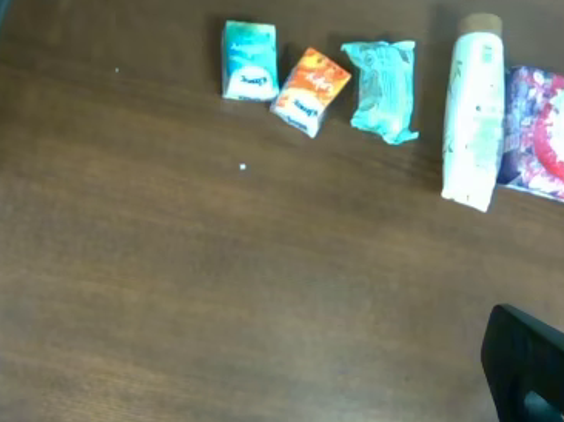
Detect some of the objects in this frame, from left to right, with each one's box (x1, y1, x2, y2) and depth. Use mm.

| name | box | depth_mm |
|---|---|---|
| teal wrapped packet | [222, 20, 279, 102] | 481 |
| orange small packet | [271, 48, 351, 137] | 487 |
| teal wrapped packet | [342, 42, 419, 145] | 475 |
| white tube | [442, 14, 504, 213] | 515 |

